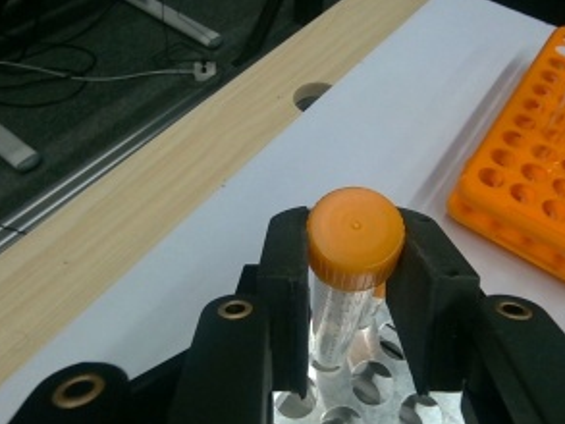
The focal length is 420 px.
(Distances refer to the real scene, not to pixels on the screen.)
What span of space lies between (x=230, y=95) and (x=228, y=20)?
138.4 centimetres

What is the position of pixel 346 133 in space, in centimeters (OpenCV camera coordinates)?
(5.6, -6.8, 36.0)

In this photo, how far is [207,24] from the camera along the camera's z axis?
1624 mm

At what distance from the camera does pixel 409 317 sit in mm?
84

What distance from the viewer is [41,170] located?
1.222m

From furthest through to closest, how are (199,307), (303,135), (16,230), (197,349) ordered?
(16,230) > (303,135) > (199,307) > (197,349)

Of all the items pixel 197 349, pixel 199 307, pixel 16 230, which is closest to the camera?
pixel 197 349

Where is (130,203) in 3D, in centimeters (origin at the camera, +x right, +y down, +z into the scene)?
(-12.3, -0.7, 34.8)

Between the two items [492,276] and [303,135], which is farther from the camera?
[303,135]

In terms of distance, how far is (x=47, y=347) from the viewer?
260mm

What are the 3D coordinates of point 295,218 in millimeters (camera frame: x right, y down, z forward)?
(3, 2, 98)

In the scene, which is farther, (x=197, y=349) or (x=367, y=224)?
(x=367, y=224)

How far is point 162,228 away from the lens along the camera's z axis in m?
0.334

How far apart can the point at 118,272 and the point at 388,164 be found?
225 mm

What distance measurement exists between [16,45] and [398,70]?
1610 millimetres

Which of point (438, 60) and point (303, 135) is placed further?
point (438, 60)

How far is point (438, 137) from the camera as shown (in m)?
0.357

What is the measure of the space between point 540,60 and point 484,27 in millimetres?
133

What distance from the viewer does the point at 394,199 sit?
0.320 meters

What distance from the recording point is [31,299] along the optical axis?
11.88 inches

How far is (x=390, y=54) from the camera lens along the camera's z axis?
422mm

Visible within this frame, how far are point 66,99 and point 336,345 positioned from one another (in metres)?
1.489
